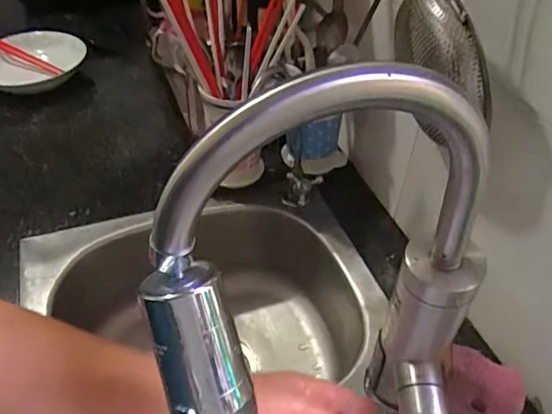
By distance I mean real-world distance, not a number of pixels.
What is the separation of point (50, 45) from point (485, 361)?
3.222ft

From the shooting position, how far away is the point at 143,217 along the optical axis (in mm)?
684

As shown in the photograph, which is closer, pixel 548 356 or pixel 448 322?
pixel 448 322

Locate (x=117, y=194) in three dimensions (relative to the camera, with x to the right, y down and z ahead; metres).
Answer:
(-0.235, -0.019, 0.748)

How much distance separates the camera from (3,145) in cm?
82.5

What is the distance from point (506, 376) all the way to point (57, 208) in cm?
60.2

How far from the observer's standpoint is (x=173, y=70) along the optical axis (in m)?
0.931

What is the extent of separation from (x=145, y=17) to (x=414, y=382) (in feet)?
3.350

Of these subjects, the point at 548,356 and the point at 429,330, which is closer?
the point at 429,330

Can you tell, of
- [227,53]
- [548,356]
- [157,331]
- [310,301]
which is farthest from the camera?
[310,301]

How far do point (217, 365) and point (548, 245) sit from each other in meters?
0.348

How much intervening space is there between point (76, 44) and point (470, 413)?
94.6cm

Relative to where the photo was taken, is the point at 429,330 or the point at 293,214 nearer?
the point at 429,330

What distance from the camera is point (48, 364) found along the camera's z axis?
352 millimetres

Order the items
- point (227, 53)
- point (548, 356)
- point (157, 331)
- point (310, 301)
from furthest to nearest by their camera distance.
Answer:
point (310, 301), point (227, 53), point (548, 356), point (157, 331)

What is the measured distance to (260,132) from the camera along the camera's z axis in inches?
8.68

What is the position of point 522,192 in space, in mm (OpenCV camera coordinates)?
(225, -13, 472)

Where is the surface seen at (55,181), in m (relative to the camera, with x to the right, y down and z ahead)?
(-0.340, -0.039, 0.772)

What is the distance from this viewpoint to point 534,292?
0.499 m

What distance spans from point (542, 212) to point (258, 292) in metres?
0.423

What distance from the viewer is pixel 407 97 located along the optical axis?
0.777 feet

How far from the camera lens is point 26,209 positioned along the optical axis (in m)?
0.718

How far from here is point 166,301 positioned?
0.259 m
